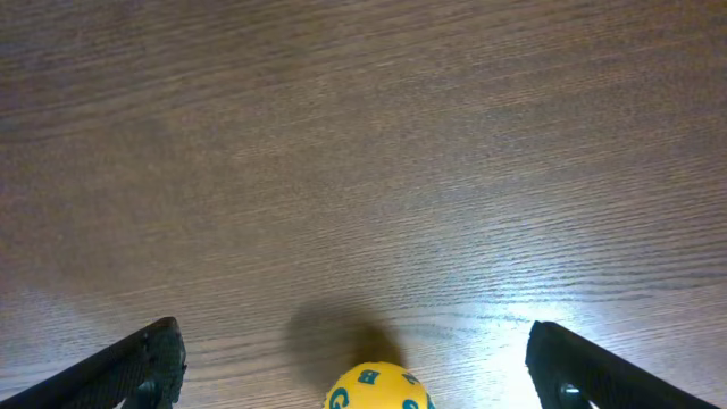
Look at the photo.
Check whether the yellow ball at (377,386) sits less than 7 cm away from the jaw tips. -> No
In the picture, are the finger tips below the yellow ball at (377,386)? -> No
